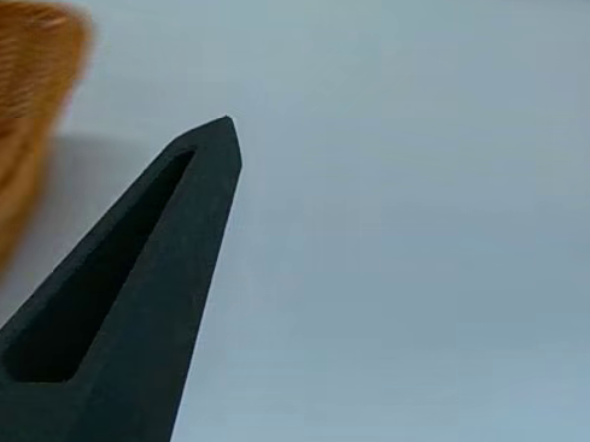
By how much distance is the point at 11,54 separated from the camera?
1.463 ft

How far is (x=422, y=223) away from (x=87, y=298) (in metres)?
0.36

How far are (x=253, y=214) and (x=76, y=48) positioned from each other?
4.95 inches

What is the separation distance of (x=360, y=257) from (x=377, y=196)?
0.05 meters

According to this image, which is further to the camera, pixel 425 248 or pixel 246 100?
pixel 246 100

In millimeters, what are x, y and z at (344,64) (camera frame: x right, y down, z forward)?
(38, -117, 579)

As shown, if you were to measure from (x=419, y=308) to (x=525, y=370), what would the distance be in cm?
6.3

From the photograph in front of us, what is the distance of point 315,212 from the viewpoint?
0.46m

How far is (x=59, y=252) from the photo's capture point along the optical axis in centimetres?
43.4

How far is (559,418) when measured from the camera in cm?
35.0

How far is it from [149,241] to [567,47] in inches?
23.08

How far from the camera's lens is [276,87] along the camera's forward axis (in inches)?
21.71

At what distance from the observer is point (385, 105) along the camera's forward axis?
1.771 ft

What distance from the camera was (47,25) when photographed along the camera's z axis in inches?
17.09

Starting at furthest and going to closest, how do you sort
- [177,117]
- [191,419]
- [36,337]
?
1. [177,117]
2. [191,419]
3. [36,337]

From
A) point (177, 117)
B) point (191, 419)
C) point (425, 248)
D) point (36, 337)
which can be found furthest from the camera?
point (177, 117)

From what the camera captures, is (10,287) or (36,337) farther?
(10,287)

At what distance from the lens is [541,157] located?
0.50m

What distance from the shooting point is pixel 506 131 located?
1.698ft

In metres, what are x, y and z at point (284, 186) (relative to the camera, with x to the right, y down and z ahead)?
(-0.004, -0.021, 0.474)

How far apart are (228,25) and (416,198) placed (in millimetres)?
238

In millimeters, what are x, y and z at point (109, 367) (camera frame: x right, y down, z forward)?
(-18, 15, 85)

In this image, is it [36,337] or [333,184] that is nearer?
[36,337]
